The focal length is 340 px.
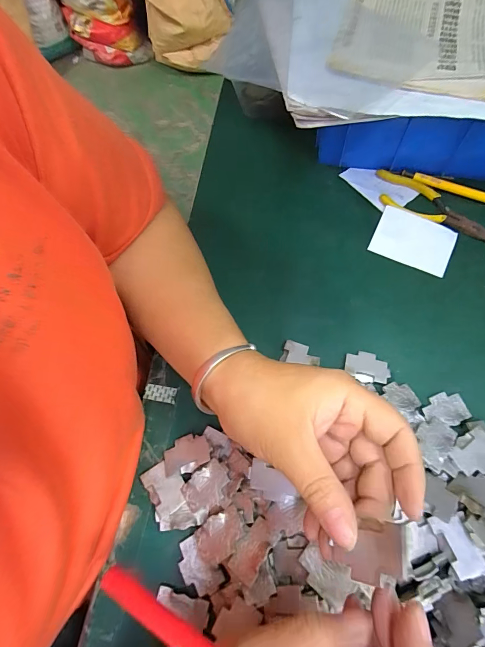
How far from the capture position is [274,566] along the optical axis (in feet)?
0.78

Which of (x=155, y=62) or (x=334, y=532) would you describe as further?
(x=155, y=62)

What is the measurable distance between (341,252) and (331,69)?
0.16 meters

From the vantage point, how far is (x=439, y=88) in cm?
26.8

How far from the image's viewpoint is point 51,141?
171 millimetres

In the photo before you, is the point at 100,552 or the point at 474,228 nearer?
the point at 100,552

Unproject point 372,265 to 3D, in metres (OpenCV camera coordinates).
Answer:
(0.126, -0.057, 0.319)

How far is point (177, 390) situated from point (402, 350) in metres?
0.20

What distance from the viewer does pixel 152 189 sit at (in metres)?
0.26

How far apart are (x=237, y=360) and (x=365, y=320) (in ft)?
0.49

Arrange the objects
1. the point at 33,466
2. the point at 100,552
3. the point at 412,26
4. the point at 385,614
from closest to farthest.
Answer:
1. the point at 385,614
2. the point at 33,466
3. the point at 100,552
4. the point at 412,26

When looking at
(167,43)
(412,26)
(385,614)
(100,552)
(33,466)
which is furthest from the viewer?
(167,43)

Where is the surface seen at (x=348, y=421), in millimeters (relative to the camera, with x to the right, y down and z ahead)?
(58, 52, 186)

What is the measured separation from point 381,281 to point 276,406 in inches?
7.46

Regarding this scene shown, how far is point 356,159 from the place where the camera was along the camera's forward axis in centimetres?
34.2

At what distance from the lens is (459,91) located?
0.869 ft

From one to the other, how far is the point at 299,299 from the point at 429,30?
0.28 m

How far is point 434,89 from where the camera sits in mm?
269

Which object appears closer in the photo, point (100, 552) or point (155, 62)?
point (100, 552)

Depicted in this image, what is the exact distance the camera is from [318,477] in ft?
0.57

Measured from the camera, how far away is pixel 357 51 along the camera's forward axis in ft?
0.94

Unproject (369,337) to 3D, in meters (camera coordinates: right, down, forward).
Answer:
(0.112, 0.011, 0.295)

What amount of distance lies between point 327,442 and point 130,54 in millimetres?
2240
